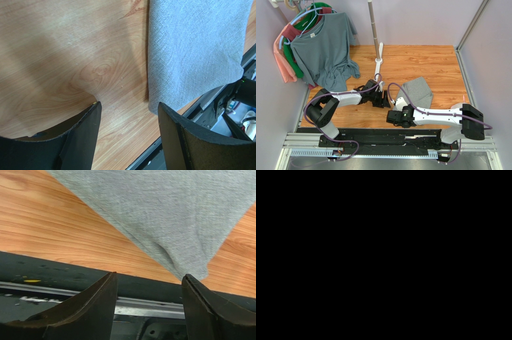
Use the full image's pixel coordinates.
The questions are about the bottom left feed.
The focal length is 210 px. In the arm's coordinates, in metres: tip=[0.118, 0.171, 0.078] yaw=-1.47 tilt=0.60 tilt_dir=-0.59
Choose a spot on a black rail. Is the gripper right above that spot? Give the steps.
Black rail: at (16, 267)
Where the gripper would land: (121, 244)
Offset right in the picture ≈ -0.093 m
Offset up in the picture ≈ -0.006 m
Picture right, in the arm's axes = (cos(yaw), sin(yaw)) = (cos(-1.47), sin(-1.47)) = (0.101, -0.995)
Picture up, in the arm's axes = (-sin(yaw), cos(yaw)) = (0.995, 0.101)
Move = offset right × picture right + offset up × picture up = -0.093 × (0.101, -0.995) + (-0.006) × (0.995, 0.101) = (-0.015, 0.092) m
Goal = tip + move = (0.118, 0.171) + (-0.015, 0.092) = (0.103, 0.263) m
Distance to move = √((-0.015)² + 0.092²) = 0.093 m
Lined up (within 0.02 m)? 0.093 ≥ 0.02, so no
